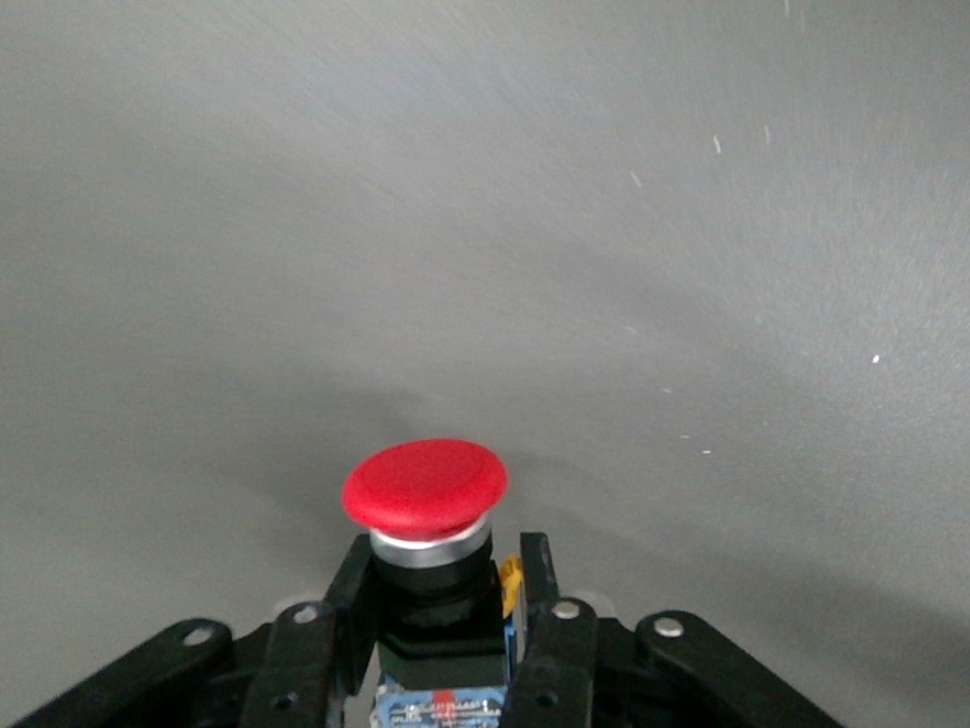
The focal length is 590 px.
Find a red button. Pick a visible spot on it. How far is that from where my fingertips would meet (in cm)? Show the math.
Where the fingertips would meet: pixel (452, 592), depth ≈ 16.4 cm
Red button: pixel (422, 489), depth ≈ 13.1 cm
Ahead = object depth - fingertip depth = 13.1 - 16.4 = -3.3 cm
Right of the fingertips ≈ -0.5 cm
Down from the fingertips ≈ -3.6 cm
Distance = √(ahead² + right² + down²) = √((-3.3)² + (-0.5)² + (-3.6)²) = 4.9 cm
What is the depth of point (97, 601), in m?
0.224
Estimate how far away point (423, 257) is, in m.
0.183
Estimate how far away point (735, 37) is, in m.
0.161
